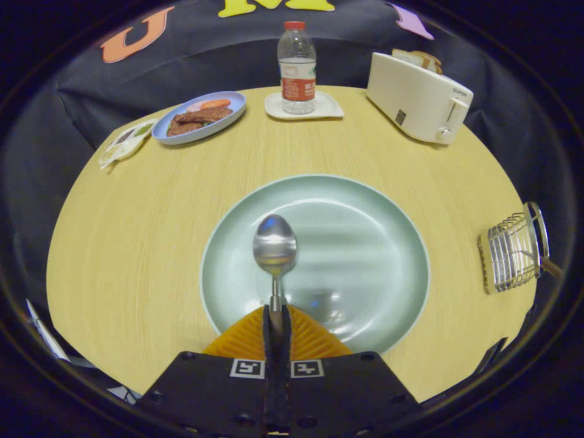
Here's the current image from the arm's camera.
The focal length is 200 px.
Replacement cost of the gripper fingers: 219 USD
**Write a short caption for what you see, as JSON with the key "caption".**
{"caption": "A robot gripper holds an upright utensil over a large plate on a table set with food, a drink and a toaster"}

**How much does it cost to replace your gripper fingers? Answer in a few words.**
219 USD

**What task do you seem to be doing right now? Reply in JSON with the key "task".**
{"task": "holding a spoon over a pale green plate, perhaps to place it or pick it up"}

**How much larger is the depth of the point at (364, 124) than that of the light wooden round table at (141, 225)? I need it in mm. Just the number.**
102

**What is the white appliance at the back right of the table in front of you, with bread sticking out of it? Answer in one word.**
Toaster

